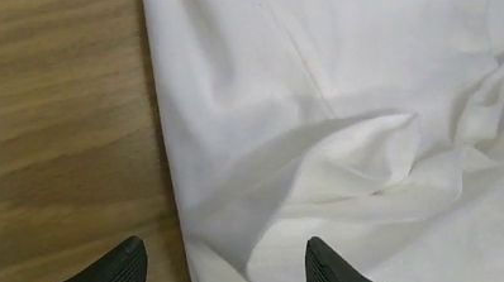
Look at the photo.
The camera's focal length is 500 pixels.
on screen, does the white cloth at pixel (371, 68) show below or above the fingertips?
The white cloth at pixel (371, 68) appears above the fingertips in the frame.
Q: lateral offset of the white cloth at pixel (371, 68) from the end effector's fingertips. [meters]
Should be 0.066 m to the right.
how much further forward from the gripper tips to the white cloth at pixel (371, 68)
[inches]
Approx. 4.3 in.
